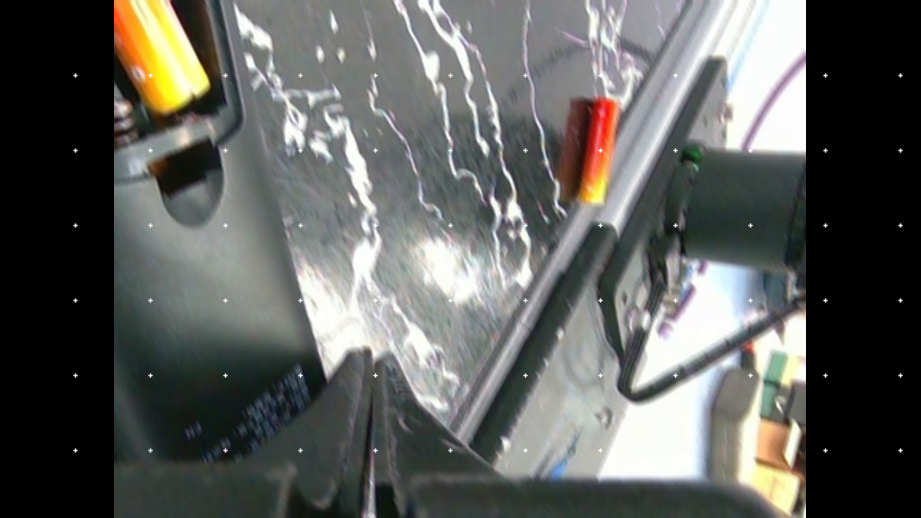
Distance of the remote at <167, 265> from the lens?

Approx. 9.7 centimetres

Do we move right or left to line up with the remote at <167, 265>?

Left

